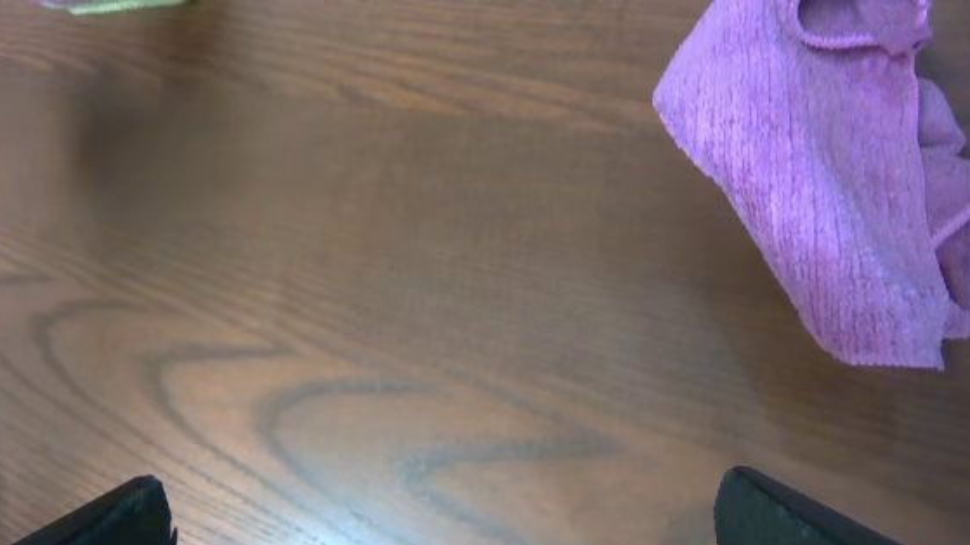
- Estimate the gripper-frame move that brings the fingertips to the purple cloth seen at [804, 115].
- 16.5 centimeters to the right, 4.7 centimeters up, 19.0 centimeters forward
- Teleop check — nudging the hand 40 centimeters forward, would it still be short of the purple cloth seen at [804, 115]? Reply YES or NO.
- NO
